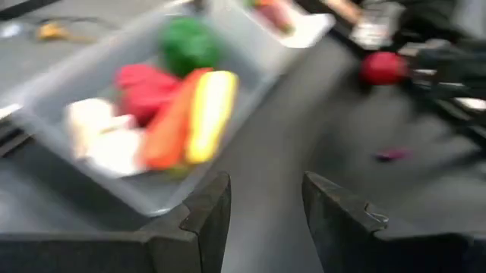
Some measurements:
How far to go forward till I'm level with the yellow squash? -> 186 millimeters.
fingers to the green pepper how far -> 271 millimeters.
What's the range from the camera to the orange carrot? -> 272 millimeters.
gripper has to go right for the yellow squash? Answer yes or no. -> No.
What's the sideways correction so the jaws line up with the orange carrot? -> Left by 92 millimeters.
